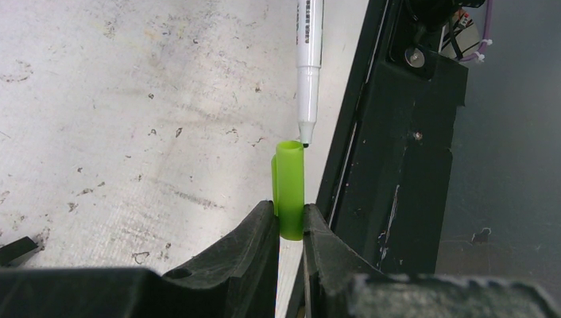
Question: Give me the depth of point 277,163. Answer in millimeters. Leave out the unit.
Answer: 134

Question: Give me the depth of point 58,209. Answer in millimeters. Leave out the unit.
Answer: 304

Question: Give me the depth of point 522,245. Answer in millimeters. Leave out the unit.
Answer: 429

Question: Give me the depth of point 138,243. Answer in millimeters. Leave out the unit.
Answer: 314

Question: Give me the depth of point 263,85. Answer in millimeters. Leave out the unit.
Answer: 384

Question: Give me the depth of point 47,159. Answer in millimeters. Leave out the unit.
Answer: 311

